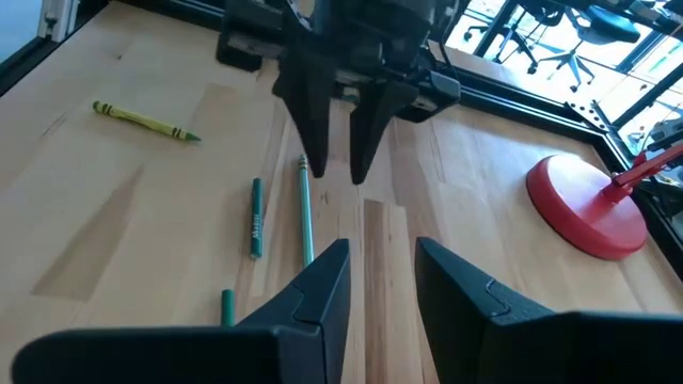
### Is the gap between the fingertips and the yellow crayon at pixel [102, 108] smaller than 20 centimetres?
nope

